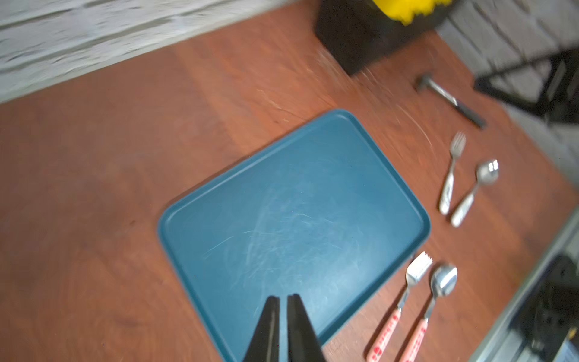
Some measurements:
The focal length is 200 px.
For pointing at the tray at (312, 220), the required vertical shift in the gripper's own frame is down.
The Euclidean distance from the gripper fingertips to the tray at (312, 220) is 25 cm.
